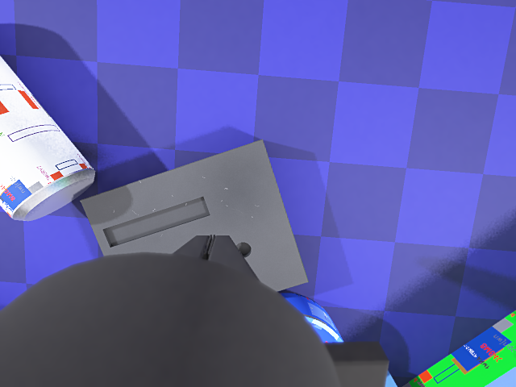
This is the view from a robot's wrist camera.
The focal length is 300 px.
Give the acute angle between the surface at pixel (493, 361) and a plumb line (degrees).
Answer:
0
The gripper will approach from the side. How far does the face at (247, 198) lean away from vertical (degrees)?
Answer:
90
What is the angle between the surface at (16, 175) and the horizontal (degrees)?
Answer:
13
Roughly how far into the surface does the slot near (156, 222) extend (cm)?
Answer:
0.3
